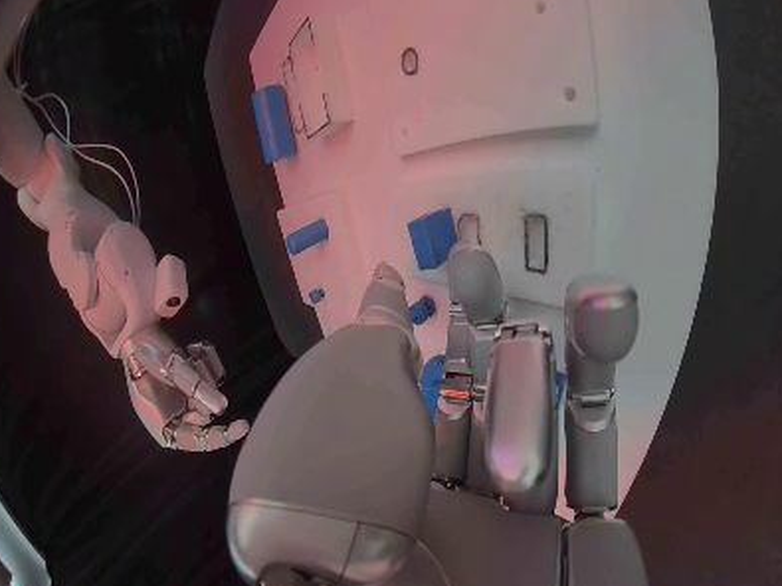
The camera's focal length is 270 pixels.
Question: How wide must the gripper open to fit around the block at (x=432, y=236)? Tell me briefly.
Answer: 2.5 cm, roughly.

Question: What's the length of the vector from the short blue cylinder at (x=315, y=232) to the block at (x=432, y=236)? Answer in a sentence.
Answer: The distance is about 12.8 cm.

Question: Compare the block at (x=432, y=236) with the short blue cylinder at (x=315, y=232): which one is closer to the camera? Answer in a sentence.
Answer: It looks like the block is nearer.

